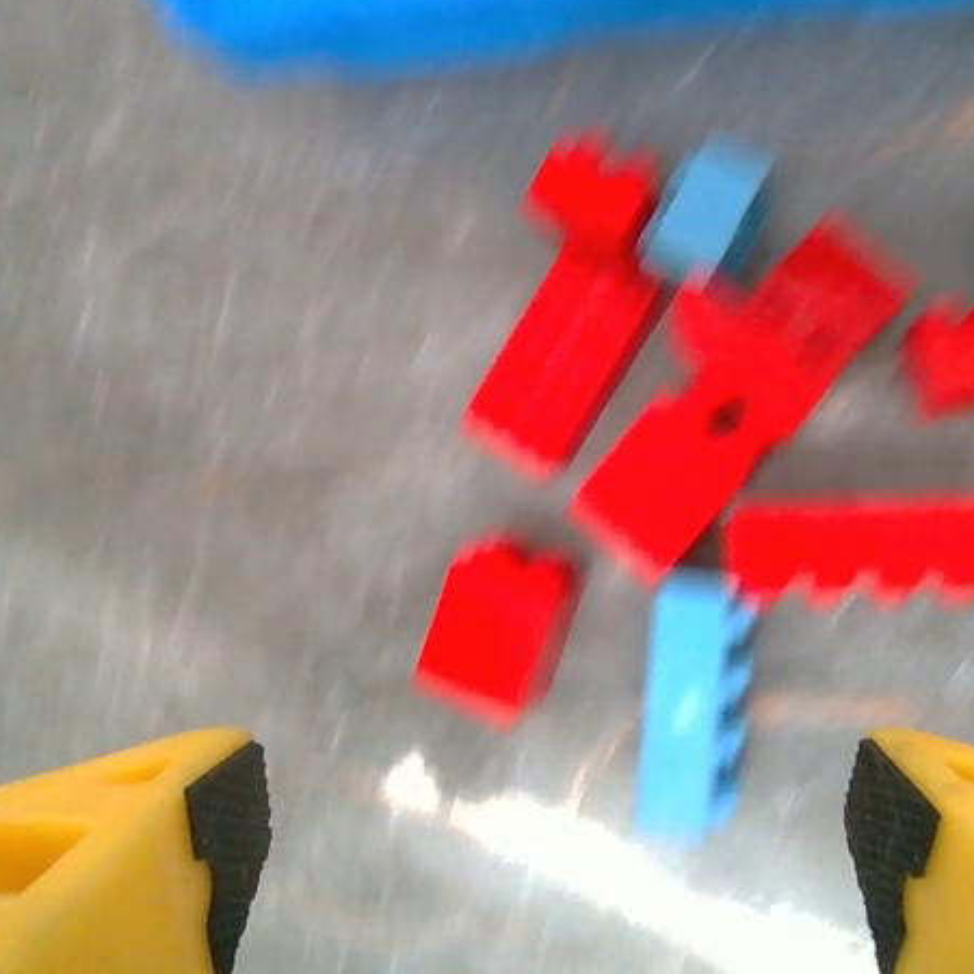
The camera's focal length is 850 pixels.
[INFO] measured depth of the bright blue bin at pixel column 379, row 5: 9.2 inches
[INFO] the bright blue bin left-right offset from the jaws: left by 1.9 inches
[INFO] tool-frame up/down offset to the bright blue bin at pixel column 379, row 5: up by 3.2 inches
